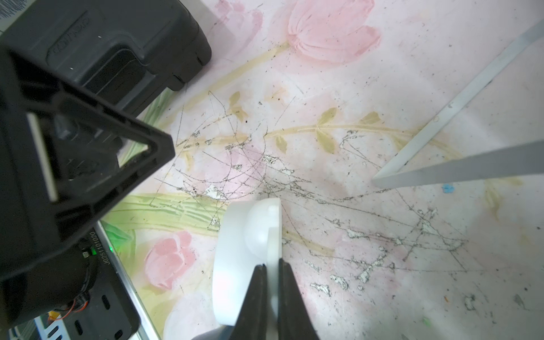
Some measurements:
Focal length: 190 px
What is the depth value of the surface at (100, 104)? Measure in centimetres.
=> Around 9 cm
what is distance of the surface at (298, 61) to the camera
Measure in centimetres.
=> Around 23 cm
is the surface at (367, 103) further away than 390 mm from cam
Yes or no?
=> No
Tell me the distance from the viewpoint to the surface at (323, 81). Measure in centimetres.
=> Around 22 cm
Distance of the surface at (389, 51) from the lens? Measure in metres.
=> Around 0.21 m
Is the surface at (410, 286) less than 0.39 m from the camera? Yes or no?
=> Yes
